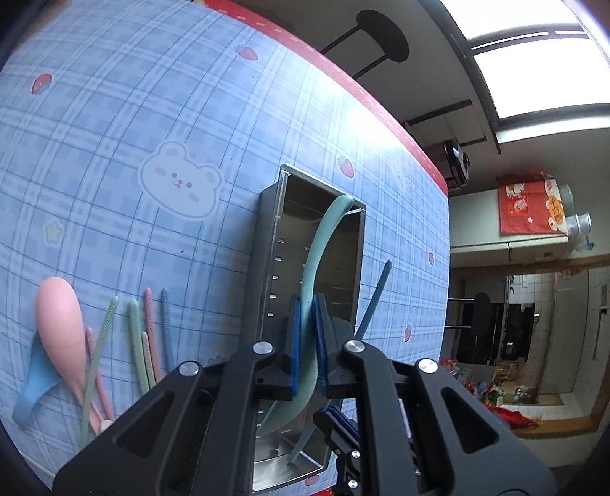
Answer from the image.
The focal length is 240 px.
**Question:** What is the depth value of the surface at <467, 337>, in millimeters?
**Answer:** 2527 millimeters from the camera.

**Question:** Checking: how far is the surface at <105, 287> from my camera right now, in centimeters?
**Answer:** 11 centimeters, roughly.

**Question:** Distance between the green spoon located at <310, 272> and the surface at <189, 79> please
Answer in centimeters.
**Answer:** I get 20 centimeters.

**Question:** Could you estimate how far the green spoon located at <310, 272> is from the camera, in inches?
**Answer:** It's 5 inches away.

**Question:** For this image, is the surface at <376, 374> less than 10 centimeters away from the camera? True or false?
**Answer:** true

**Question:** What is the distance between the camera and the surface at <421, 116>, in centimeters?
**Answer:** I'd say 109 centimeters.

